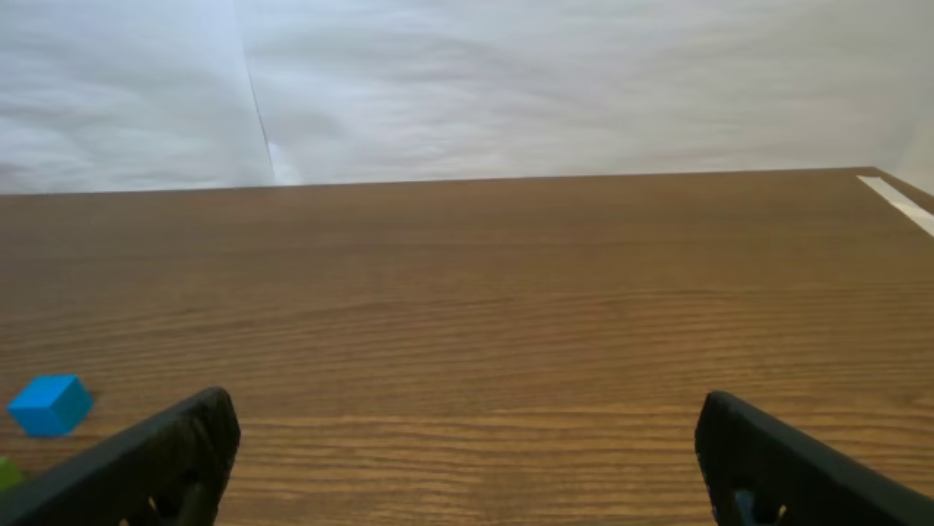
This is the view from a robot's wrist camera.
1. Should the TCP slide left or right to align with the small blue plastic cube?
left
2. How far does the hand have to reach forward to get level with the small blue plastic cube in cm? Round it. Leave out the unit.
14
